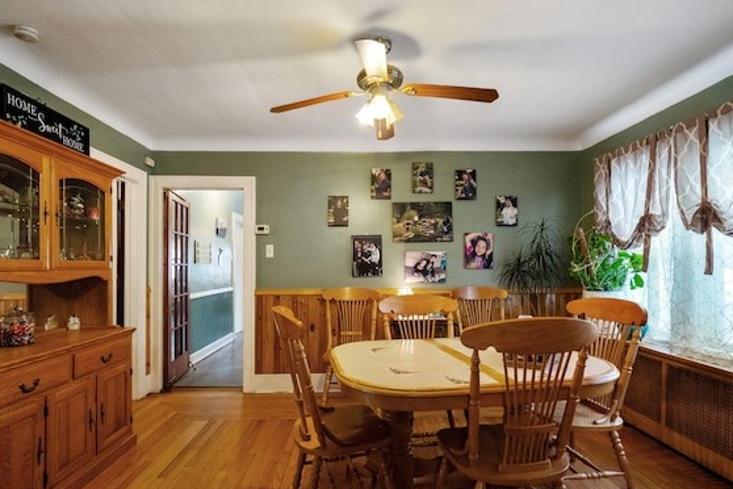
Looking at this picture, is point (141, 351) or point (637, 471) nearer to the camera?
point (637, 471)

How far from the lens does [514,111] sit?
3074 mm

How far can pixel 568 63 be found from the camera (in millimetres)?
2357

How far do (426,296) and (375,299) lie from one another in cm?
72

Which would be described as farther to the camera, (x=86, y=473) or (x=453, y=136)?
(x=453, y=136)

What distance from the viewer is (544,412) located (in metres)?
1.46

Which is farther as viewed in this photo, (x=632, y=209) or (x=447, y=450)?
(x=632, y=209)

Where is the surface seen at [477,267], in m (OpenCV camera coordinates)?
(1.08, 0.23, 3.75)

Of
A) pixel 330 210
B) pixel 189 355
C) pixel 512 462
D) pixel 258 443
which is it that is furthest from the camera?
pixel 189 355

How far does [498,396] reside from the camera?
1456mm

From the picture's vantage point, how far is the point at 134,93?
272 centimetres

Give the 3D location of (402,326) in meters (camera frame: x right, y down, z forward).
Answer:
(0.27, 0.61, 2.83)

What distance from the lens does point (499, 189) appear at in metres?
3.80

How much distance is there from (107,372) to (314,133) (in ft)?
8.03

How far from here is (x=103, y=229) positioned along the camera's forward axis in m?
2.46

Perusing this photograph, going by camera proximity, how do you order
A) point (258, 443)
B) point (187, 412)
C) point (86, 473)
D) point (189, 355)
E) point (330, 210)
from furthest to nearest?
point (189, 355), point (330, 210), point (187, 412), point (258, 443), point (86, 473)

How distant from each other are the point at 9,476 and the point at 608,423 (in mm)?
2663

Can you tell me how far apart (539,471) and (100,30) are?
9.32ft

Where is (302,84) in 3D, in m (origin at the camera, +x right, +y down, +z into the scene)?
(-0.42, -1.06, 2.57)

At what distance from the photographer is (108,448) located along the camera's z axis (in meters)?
2.23

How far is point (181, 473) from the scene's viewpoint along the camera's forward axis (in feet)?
7.16

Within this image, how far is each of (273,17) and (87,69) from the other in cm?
136

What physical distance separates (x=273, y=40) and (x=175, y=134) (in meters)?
1.95
